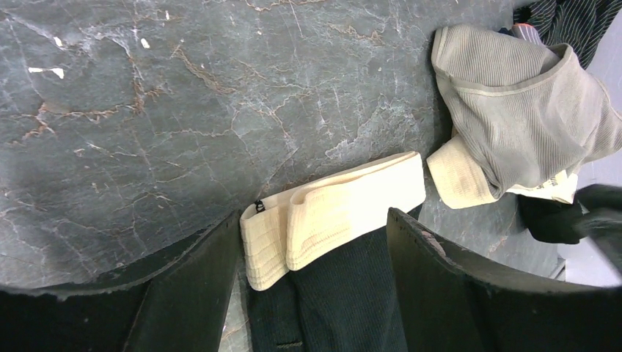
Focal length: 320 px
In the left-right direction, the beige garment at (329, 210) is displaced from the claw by 0.009 metres right.
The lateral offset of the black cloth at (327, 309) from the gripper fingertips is 0.008 metres right.
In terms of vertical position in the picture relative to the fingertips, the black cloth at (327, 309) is further down.
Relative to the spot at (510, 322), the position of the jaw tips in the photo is higher.
